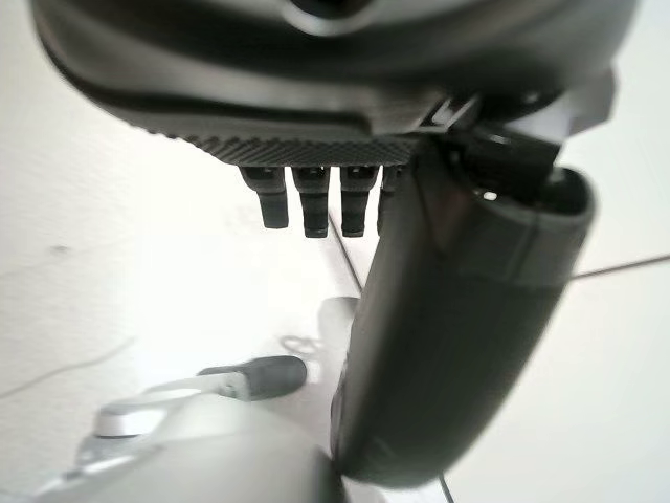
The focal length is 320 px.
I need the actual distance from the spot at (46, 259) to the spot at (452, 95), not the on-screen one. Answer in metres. 0.721 m
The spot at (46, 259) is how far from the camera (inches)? 21.4 in
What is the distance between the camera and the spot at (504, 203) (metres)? 0.049 m
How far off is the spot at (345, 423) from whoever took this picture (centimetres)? 7.7 cm
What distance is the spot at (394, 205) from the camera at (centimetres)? 6.2 cm
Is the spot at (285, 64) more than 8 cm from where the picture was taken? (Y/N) N
